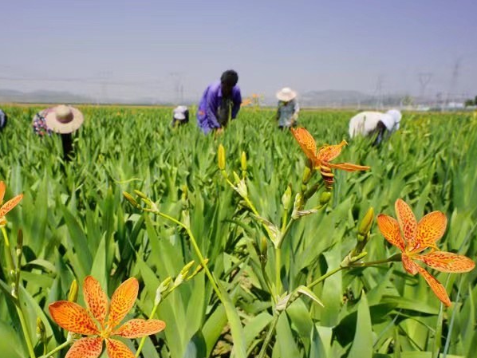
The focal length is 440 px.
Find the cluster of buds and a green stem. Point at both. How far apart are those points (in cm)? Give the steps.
Cluster of buds: at (360, 239), depth ≈ 24.1 cm
Green stem: at (262, 349), depth ≈ 25.5 cm
Offset across the image ≈ 8.2 cm
Depth offset = 25.5 − 24.1 = 1.4 cm
Straight-line distance = √(offset across the image² + depth offset²) = √(8.2² + 1.4²) = 8.3 cm
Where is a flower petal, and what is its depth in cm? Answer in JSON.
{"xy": [447, 261], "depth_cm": 24.1}
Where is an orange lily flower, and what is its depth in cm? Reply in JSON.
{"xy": [104, 328], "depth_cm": 23.3}
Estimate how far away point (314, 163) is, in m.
0.266
